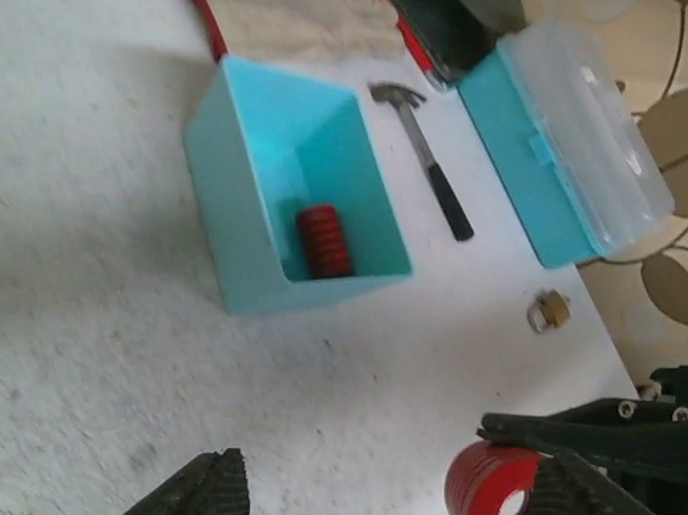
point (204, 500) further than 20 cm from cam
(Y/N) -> N
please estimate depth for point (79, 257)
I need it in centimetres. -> 30.8 cm
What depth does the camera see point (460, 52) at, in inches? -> 25.5 in
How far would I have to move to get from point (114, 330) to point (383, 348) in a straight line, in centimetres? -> 19.3 cm
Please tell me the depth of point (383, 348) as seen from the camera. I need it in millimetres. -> 419 mm
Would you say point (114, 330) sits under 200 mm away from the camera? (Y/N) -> N
